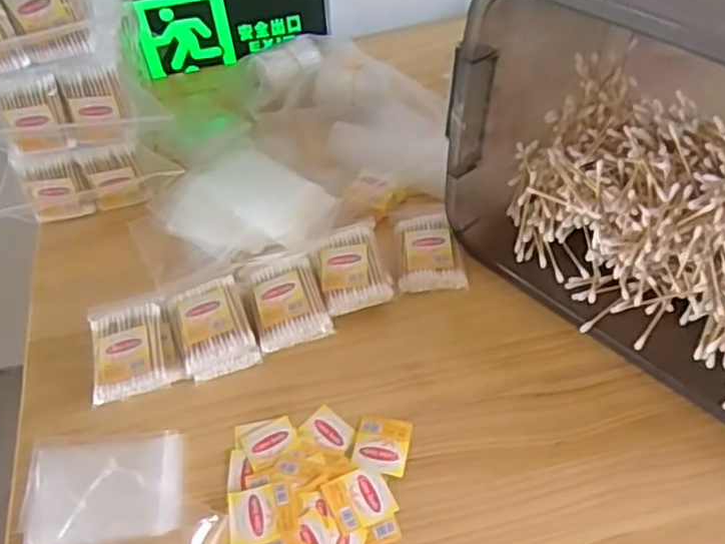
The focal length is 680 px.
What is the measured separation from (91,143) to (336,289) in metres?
0.26

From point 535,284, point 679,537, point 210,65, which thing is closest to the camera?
point 679,537

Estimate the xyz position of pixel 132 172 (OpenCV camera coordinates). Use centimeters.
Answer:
(-21.6, -9.3, 63.3)

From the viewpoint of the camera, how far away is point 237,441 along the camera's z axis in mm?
506

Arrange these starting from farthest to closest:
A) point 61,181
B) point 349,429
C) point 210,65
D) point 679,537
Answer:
1. point 210,65
2. point 61,181
3. point 349,429
4. point 679,537

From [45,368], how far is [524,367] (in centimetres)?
38.4

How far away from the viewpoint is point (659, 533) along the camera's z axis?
1.434 feet

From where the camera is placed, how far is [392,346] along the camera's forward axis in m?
0.55

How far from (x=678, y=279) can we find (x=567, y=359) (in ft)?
0.36

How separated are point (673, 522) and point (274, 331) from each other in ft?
1.01

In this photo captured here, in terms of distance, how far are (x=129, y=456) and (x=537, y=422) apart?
0.29 meters

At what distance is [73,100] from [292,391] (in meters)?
0.32

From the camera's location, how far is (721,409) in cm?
48.0

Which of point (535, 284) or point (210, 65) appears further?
point (210, 65)

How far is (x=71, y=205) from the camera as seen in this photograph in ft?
2.10

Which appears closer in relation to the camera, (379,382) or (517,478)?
(517,478)

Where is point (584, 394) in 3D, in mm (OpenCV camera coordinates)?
(162, 89, 497)

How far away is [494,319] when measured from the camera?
1.804ft

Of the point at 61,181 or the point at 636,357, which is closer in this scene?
the point at 636,357

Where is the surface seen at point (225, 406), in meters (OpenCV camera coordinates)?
(-0.106, 0.104, 0.523)

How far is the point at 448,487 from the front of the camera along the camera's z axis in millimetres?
471

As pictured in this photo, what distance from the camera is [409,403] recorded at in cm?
51.3

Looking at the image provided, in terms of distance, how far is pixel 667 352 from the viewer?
1.677ft
